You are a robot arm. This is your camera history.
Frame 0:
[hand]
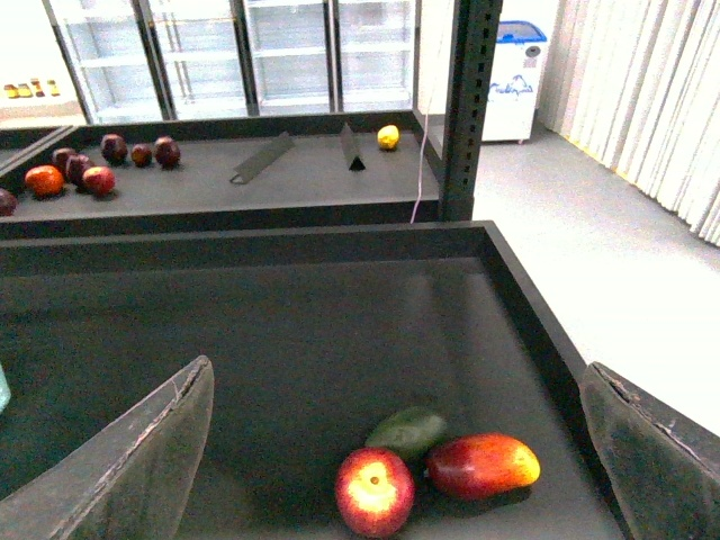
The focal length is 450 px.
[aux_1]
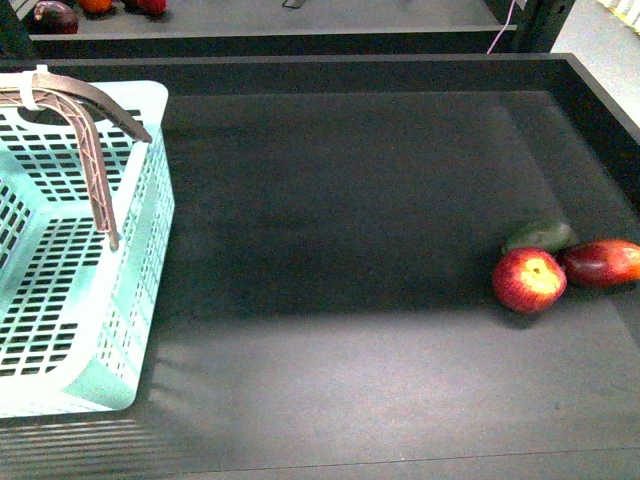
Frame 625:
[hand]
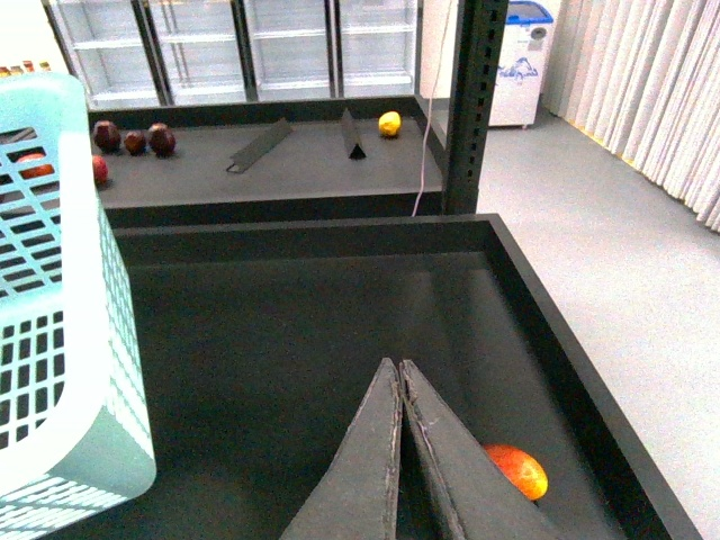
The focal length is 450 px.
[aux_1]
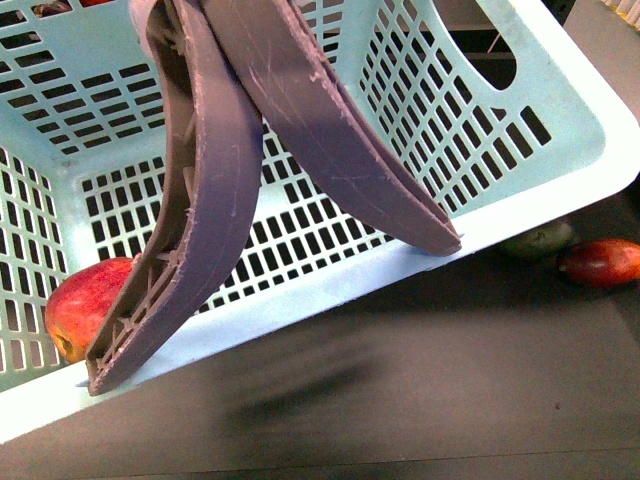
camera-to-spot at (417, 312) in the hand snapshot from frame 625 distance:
28.8 inches
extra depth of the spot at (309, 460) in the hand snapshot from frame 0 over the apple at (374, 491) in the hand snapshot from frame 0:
3.8 inches
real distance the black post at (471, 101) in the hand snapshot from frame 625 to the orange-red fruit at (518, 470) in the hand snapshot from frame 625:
21.7 inches
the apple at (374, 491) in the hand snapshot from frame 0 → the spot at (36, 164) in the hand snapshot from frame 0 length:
54.4 inches
